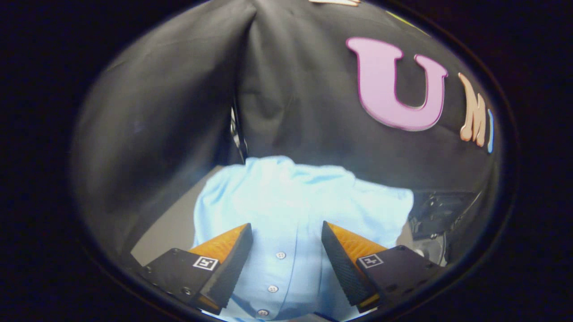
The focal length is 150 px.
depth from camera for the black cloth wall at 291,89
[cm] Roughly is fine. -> 37
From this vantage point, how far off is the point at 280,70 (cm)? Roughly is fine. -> 34
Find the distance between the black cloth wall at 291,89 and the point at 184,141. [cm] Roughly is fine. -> 33
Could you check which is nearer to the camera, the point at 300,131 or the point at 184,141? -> point at 184,141
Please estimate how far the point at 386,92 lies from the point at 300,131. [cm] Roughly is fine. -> 30
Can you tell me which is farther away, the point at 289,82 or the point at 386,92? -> point at 289,82
